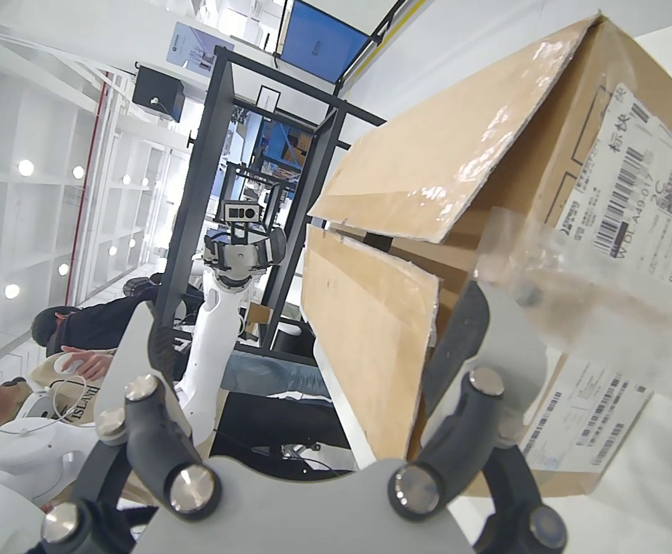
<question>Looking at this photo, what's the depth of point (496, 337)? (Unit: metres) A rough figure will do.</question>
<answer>Approximately 0.08 m.</answer>
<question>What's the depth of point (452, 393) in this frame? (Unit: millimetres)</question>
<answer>Point (452, 393) sits about 77 mm away.</answer>
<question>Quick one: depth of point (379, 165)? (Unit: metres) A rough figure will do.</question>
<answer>I'd estimate 0.25 m.</answer>
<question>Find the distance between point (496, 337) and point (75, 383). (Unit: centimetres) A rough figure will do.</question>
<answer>roughly 106 cm</answer>
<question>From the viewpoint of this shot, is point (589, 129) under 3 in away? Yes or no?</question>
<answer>no</answer>
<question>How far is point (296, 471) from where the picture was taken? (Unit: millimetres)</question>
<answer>Point (296, 471) sits about 974 mm away.</answer>
